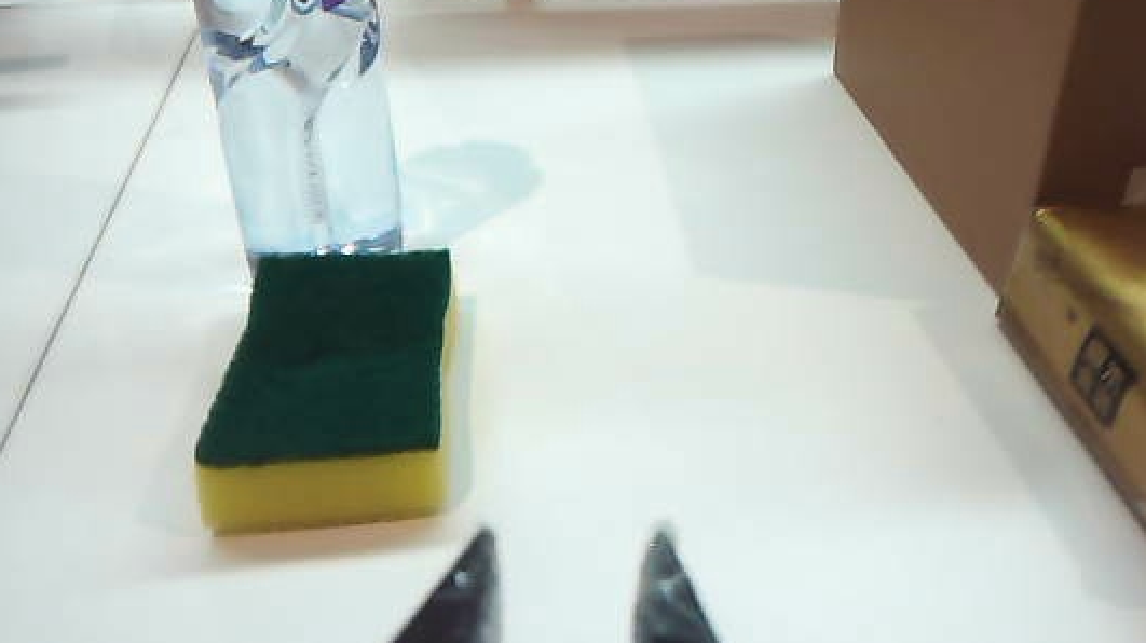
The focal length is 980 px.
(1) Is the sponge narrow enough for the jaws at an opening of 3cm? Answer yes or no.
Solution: no
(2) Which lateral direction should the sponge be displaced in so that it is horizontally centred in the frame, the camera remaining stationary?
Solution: right
